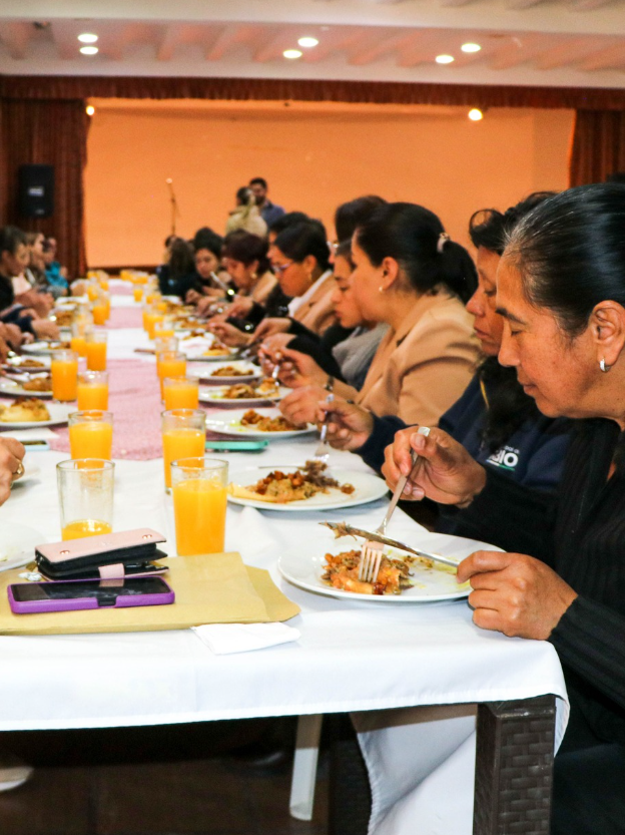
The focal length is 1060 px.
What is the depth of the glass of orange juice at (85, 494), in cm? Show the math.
Edge pixels: (85, 458), (85, 537)
Real size ≈ 11.4 cm
Size in pixels = 537 − 458 = 79 px
Depth = focal length × real size ÷ size in pixels = 1060 × 11.4 ÷ 79 = 153.0 cm
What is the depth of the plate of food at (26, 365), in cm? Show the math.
Edge pixels: (4, 364), (49, 363)
Real size ≈ 16.4 cm
Size in pixels = √((49 − 4)² + (364 − 363)²) = 45 px
Depth = focal length × real size ÷ size in pixels = 1060 × 16.4 ÷ 45 = 386.3 cm
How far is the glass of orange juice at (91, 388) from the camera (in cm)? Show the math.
Edge pixels: (93, 370), (93, 410)
Real size ≈ 9.7 cm
Size in pixels = 410 − 370 = 40 px
Depth = focal length × real size ÷ size in pixels = 1060 × 9.7 ÷ 40 = 257.1 cm
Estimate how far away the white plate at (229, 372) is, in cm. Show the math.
Edge pixels: (186, 374), (261, 370)
Real size ≈ 25.3 cm
Size in pixels = √((261 − 186)² + (374 − 370)²) = 75 px
Depth = focal length × real size ÷ size in pixels = 1060 × 25.3 ÷ 75 = 357.6 cm
